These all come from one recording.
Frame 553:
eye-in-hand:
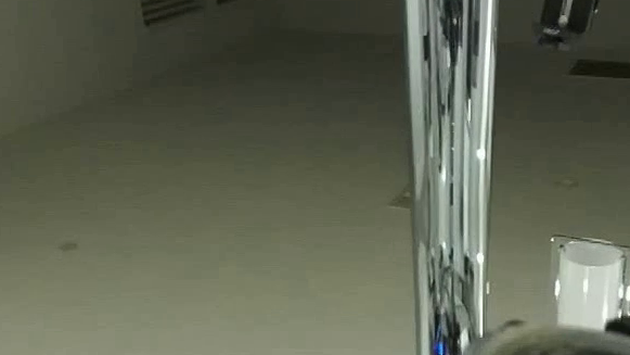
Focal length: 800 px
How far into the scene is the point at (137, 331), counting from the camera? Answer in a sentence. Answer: The point at (137, 331) is at a depth of 3.25 meters.
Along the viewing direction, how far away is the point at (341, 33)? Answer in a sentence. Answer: The range from the camera to the point at (341, 33) is 7.86 meters.
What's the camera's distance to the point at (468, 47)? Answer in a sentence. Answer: The point at (468, 47) has a depth from the camera of 0.28 meters.
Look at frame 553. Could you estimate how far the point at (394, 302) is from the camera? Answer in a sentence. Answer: The depth of the point at (394, 302) is 3.32 meters.
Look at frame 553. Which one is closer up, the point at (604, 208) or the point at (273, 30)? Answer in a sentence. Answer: Of the point at (604, 208) and the point at (273, 30), the camera is closer to the point at (604, 208).
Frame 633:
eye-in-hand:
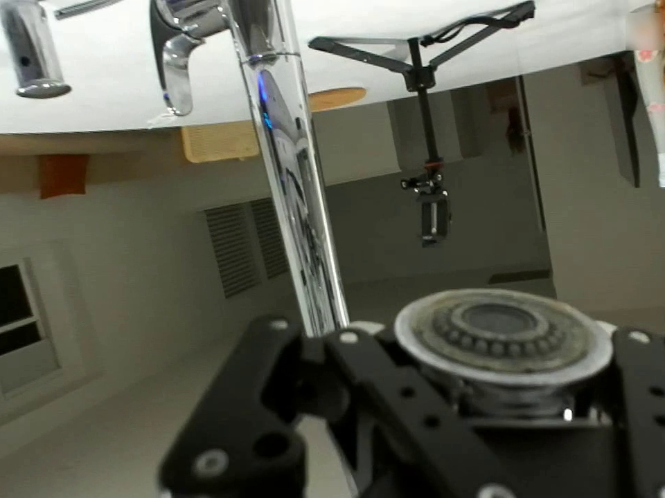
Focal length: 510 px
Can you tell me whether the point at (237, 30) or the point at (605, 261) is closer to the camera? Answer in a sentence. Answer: Between the point at (237, 30) and the point at (605, 261), the one that comes first in depth is the point at (237, 30).
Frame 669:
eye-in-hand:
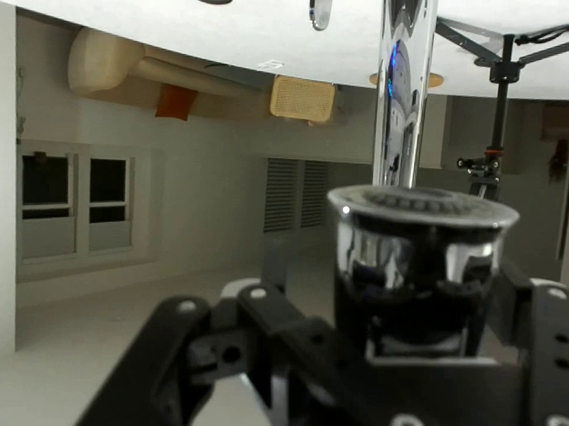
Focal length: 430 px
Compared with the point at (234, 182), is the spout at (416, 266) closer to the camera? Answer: Yes.
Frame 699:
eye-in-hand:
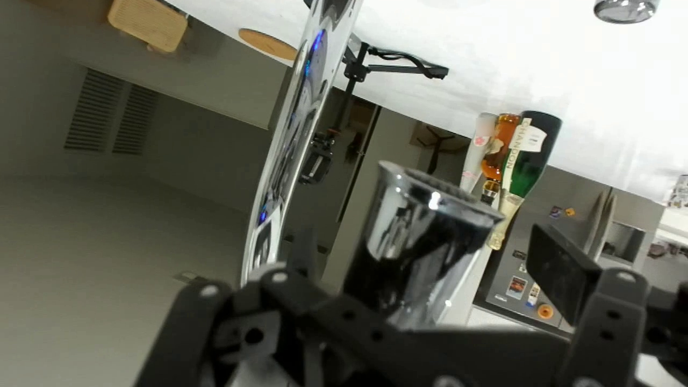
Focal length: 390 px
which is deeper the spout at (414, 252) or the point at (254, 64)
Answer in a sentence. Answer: Of the spout at (414, 252) and the point at (254, 64), the one farther from the camera is the point at (254, 64).
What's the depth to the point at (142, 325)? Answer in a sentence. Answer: From the viewpoint of this photo, the point at (142, 325) is 2.90 meters away.
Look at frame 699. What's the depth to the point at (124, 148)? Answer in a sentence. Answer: The point at (124, 148) is at a depth of 6.94 meters.
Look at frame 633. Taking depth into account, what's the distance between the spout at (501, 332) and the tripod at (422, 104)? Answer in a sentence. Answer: Measured in 3D, the distance from the spout at (501, 332) to the tripod at (422, 104) is 0.73 meters.
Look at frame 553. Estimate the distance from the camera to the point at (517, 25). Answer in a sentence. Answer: The distance between the camera and the point at (517, 25) comes out to 6.87 meters.
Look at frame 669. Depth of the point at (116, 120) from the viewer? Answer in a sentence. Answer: The estimated depth of the point at (116, 120) from the camera is 4.81 meters.
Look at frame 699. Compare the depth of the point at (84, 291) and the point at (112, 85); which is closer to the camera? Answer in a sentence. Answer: Checking the point at (84, 291) against the point at (112, 85), the one with less depth is the point at (84, 291).
